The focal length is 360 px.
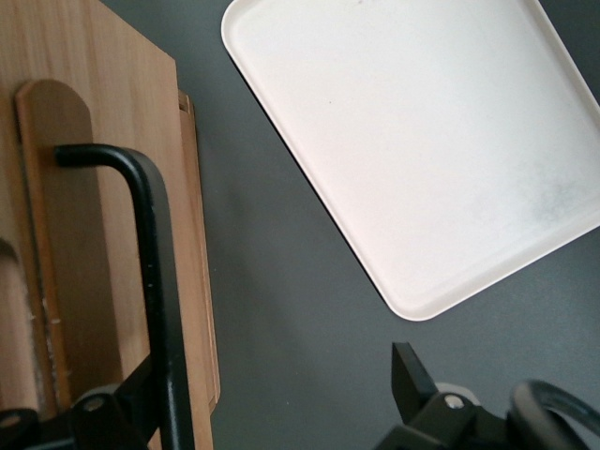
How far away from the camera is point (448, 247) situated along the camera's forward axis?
37.5 cm

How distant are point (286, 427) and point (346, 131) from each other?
1.126 feet

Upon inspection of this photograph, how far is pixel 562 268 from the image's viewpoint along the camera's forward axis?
1.202 ft

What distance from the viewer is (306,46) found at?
36.3 cm

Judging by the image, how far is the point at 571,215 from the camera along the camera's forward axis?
14.12 inches

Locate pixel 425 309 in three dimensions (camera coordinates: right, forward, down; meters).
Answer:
(0.128, 0.384, 0.090)

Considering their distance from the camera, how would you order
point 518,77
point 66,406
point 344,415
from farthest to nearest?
1. point 344,415
2. point 518,77
3. point 66,406

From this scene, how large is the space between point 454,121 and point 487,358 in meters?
0.253

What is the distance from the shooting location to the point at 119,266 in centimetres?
15.5

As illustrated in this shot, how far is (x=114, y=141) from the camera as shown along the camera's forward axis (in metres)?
0.161

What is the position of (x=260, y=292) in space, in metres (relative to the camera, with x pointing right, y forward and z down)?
(-0.050, 0.402, 0.074)

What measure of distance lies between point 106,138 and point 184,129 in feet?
0.700

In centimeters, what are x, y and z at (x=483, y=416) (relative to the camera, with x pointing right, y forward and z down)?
(4.8, 9.6, 5.1)

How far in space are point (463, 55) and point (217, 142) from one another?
0.263 meters

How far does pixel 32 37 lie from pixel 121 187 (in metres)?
0.063

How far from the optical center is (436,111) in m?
0.359

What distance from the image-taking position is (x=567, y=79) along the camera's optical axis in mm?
343

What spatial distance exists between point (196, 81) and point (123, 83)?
22.4 centimetres

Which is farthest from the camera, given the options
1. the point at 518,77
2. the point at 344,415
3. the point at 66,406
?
the point at 344,415

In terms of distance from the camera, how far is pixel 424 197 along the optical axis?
0.371 metres

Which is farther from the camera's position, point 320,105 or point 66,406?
point 320,105

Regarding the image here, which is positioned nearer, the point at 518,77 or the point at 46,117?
the point at 46,117

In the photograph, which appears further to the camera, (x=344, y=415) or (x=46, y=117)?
(x=344, y=415)
